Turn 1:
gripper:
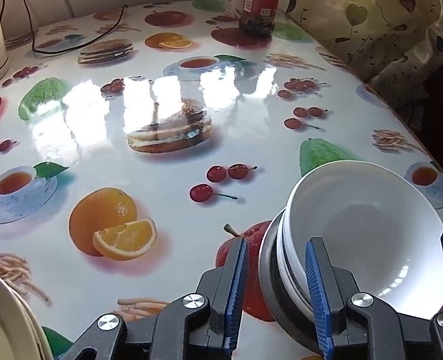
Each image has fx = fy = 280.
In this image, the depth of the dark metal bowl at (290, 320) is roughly 15cm.
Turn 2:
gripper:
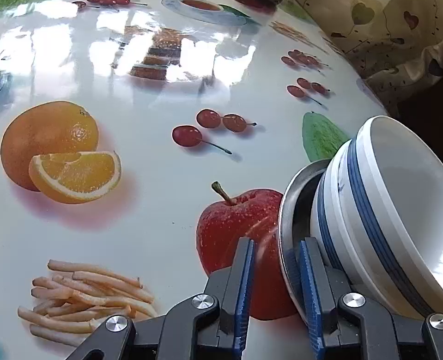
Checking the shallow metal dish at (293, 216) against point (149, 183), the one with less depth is the shallow metal dish at (293, 216).
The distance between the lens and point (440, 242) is 13cm.
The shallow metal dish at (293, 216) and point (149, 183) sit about 8cm from each other.
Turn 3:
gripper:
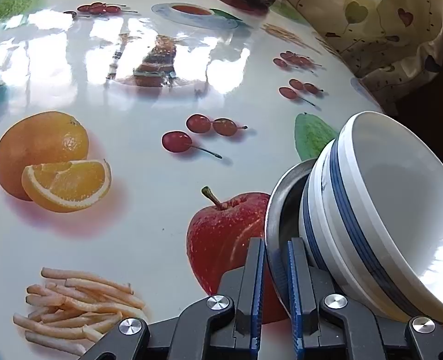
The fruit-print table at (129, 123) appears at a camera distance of 18cm.
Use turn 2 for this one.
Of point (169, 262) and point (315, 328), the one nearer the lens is point (315, 328).
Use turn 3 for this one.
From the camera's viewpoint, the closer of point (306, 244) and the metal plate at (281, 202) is point (306, 244).
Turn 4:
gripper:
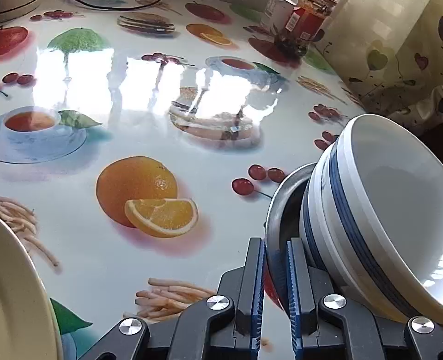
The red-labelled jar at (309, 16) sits 41cm from the camera.
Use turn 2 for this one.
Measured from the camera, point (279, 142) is 22cm away.
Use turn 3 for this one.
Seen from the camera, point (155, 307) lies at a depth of 13cm.
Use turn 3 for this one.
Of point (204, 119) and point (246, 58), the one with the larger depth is point (246, 58).
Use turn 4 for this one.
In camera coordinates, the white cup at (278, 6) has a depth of 47cm.
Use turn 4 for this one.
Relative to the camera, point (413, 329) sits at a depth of 6cm.
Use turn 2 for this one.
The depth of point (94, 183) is 15cm.
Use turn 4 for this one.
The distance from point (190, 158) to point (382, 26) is 56cm.
